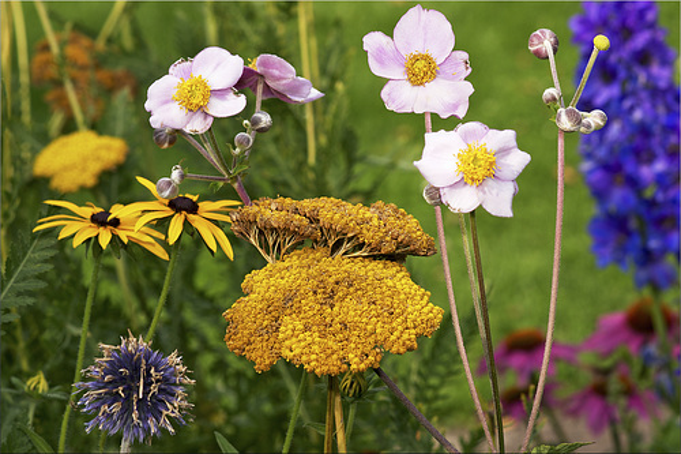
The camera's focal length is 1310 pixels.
Q: Can I get the width of the thin green stem at x=82, y=344 in millimetres? No need to be exact. Number only.
A: 4
Q: Can I get the width of the white-pink anemone flower at x=473, y=167 in millimetres? No need to be exact. Number only.
A: 51
Q: The pink flower stem at x=553, y=288 is how far from the camera in millimetres? No need to be exact. Number only.
A: 704
Q: what is distance between the white-pink anemone flower at x=473, y=167 and the green leaf at x=559, y=447
In millimetres, please. No need to be exact. Number only.
A: 159
